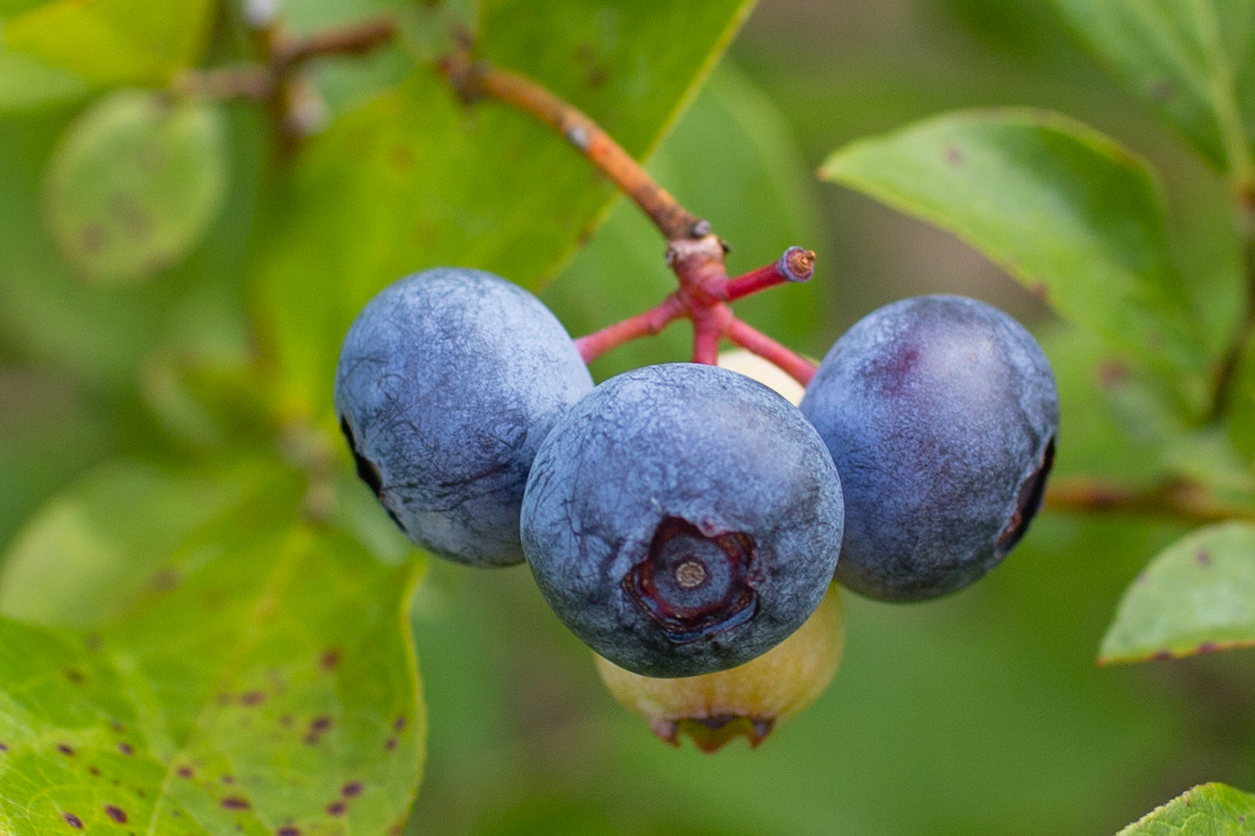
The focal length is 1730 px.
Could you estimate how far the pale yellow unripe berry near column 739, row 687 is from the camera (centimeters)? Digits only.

8.6

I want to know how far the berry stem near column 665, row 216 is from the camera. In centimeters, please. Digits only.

8.6

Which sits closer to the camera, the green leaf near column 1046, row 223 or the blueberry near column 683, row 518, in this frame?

blueberry

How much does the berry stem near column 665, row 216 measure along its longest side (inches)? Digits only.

0.9

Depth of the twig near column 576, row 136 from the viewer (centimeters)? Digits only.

9.3

